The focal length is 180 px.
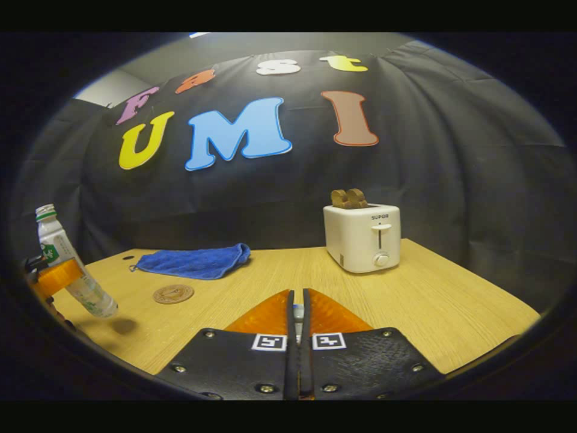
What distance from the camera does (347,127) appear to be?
19.13 inches

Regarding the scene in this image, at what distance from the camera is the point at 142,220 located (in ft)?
1.860

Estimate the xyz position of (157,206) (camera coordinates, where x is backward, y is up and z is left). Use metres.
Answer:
(-0.556, 0.056, 0.502)

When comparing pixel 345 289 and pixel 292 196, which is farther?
pixel 292 196

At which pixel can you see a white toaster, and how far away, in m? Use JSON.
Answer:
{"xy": [362, 237], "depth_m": 0.318}

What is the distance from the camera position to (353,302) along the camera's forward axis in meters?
0.233

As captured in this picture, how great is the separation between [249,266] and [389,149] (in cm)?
59.1

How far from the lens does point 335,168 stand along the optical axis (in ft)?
1.677

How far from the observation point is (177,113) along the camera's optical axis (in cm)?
48.8

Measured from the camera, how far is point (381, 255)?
31.2 centimetres

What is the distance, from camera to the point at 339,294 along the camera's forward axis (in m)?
0.264

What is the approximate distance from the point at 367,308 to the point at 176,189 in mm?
663

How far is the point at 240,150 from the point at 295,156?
0.556 ft

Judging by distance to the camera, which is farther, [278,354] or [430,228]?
[430,228]

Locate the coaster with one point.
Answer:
(173, 293)

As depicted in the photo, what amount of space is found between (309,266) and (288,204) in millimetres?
223

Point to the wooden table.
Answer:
[441, 313]

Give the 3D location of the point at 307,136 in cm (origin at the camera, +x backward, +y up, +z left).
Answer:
(-49.9, 27.6, -5.8)

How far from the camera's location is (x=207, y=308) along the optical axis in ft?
0.781

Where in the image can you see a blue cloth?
[195, 263]

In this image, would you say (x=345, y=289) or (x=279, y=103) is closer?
(x=345, y=289)
